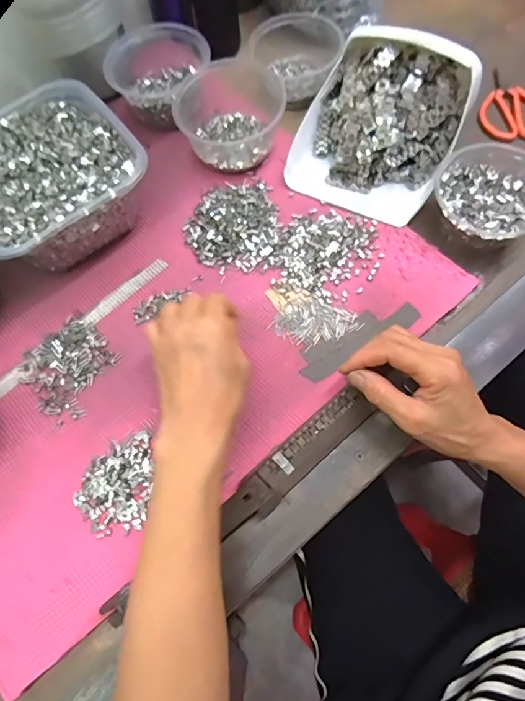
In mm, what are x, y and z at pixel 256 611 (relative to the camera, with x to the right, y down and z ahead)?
(-12, 590, 923)

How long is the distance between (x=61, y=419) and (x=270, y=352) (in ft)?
0.65

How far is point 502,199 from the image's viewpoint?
1.369 feet

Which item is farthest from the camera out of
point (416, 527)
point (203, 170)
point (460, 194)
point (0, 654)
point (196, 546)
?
point (416, 527)

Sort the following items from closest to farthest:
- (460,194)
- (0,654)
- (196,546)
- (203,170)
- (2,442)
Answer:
(196,546) < (0,654) < (2,442) < (460,194) < (203,170)

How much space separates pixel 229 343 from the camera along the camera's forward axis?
0.31 metres

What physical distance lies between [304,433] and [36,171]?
364 millimetres

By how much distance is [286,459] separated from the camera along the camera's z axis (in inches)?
13.43

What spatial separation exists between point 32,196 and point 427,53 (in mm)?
405

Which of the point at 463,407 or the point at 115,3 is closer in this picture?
the point at 463,407

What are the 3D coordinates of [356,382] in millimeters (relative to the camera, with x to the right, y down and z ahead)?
(75, 26, 335)

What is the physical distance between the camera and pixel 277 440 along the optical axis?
14.23 inches

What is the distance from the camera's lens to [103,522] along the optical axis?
0.34m

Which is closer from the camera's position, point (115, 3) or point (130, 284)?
point (130, 284)

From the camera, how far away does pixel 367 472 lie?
1.166 feet

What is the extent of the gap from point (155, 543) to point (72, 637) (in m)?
0.13

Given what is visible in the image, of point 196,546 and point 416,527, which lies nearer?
point 196,546

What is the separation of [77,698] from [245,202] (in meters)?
0.45

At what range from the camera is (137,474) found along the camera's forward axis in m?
0.35

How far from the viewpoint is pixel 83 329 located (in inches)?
16.09

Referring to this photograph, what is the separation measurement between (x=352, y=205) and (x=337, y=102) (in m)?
0.10

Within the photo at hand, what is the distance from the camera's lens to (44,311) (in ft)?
1.39

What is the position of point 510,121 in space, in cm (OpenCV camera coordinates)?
(27.5, -25.3, 48.9)
